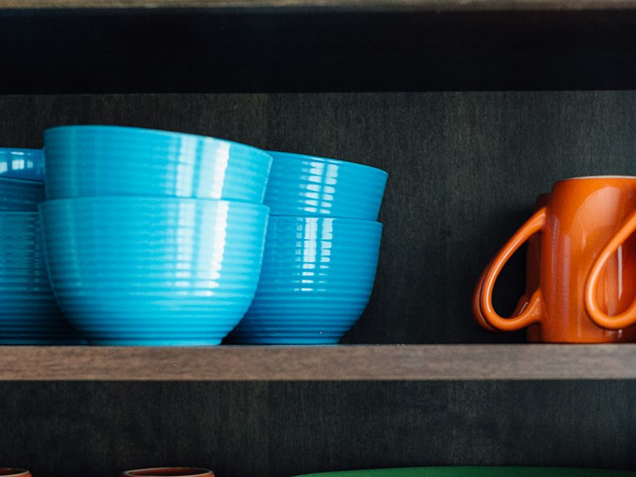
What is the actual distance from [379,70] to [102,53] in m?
0.24

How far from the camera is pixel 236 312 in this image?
2.49 ft

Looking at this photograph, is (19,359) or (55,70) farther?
(55,70)

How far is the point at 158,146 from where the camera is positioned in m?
0.73

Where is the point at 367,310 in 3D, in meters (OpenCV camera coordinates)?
(0.05, 0.07, 1.01)

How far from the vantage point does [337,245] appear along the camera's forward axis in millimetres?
838

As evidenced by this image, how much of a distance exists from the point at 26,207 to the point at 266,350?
29 centimetres

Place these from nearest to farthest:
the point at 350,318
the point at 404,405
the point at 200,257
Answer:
the point at 200,257, the point at 350,318, the point at 404,405

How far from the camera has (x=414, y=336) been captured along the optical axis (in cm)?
100

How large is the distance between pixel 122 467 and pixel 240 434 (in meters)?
0.13

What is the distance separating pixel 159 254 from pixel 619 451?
52cm

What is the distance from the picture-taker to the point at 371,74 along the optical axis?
0.94m

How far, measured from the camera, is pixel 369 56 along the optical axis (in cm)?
88

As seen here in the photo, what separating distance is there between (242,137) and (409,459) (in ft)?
1.20

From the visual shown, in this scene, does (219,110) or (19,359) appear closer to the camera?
(19,359)

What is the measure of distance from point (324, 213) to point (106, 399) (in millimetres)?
356

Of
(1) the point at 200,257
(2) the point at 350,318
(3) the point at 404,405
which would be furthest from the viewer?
(3) the point at 404,405

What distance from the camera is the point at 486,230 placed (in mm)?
999

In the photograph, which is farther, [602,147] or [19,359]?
[602,147]

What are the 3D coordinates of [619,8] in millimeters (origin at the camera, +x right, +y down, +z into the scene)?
(218, -167, 716)

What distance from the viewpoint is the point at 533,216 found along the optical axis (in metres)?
0.82

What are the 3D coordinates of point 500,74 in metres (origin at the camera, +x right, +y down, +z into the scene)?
(0.17, -0.15, 0.93)

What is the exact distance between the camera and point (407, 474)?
97 cm
